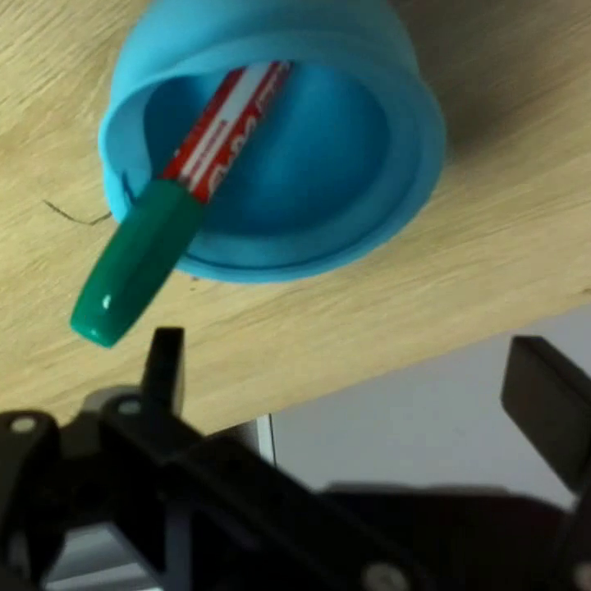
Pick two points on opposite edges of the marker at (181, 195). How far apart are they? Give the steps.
Physical span ≈ 1.6 cm
Opposite edges: (157, 179), (204, 210)
Span in pixels = √((204 - 157)² + (210 - 179)²) = 56 px
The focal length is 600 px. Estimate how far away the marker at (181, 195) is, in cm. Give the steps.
Depth = focal length × physical span / span in pixels = 600 × 1.6 / 56 = 17.1 cm
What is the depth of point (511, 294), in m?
0.347
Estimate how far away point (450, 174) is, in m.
0.270
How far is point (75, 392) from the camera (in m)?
0.428
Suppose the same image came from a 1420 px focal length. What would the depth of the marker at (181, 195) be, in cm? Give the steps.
Depth = focal length × physical span / span in pixels = 1420 × 1.6 / 56 = 40.6 cm
